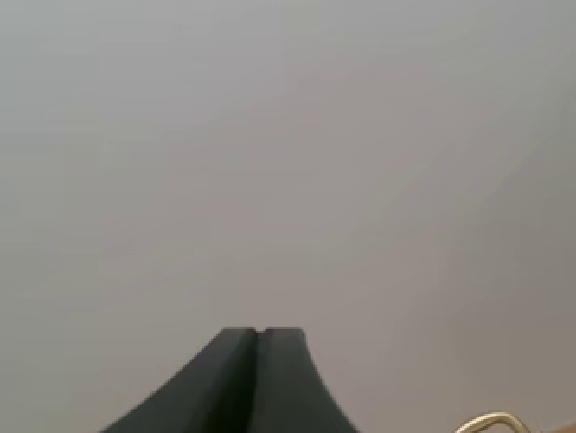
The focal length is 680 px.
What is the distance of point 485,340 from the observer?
0.506 m

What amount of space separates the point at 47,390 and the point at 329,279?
0.746ft

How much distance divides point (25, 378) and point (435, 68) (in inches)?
14.86

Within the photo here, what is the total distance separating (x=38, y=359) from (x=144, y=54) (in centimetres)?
23.9

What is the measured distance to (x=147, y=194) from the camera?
486 millimetres

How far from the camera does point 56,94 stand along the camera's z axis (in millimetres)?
471

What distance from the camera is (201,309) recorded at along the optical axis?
0.504 metres

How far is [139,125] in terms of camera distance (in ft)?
1.560

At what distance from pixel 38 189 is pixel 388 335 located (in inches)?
10.78

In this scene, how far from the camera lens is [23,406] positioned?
0.524 meters

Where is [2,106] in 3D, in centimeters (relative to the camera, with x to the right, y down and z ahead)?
(-19.6, -7.6, 47.3)

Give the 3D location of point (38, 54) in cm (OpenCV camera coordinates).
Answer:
(-16.9, -11.1, 46.5)

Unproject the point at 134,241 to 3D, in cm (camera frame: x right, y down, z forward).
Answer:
(-11.0, 1.8, 49.4)

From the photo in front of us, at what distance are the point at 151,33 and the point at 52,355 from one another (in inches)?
9.74

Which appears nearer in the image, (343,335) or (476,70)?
(476,70)

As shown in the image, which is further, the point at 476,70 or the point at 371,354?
the point at 371,354

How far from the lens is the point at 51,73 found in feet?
1.536

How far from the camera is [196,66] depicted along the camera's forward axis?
0.466 m

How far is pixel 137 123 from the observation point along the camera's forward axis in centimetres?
47.5

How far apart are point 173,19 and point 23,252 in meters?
0.198
